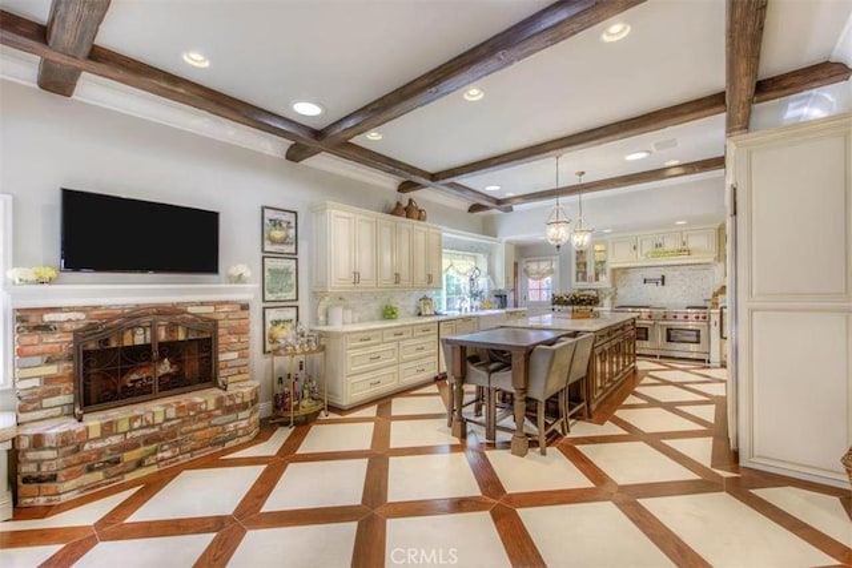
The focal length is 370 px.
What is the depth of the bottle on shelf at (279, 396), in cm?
377.1
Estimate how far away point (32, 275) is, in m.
2.484
